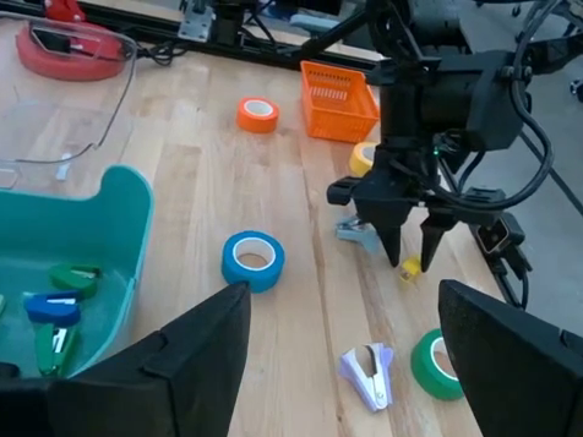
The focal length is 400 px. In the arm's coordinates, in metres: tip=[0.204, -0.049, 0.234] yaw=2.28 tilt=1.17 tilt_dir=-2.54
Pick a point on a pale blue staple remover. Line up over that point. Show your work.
Pale blue staple remover: pixel (358, 233)
Where the gripper would land: below the picture
Error right in the picture ≈ 0.106 m
Error up in the picture ≈ 0.260 m
Picture right, in the arm's axes = (cos(yaw), sin(yaw)) = (cos(2.28), sin(2.28)) = (-0.651, 0.759)
Picture up, in the arm's axes = (-sin(yaw), cos(yaw)) = (-0.759, -0.651)
Move = error right × picture right + error up × picture up = 0.106 × (-0.651, 0.759) + 0.260 × (-0.759, -0.651) = (-0.266, -0.089) m
New position = tip + move = (0.204, -0.049) + (-0.266, -0.089) = (-0.062, -0.138) m
Distance to move = √((-0.266)² + (-0.089)²) = 0.280 m
Lined up before moving (within 0.02 m)? 0.280 ≥ 0.02, so no
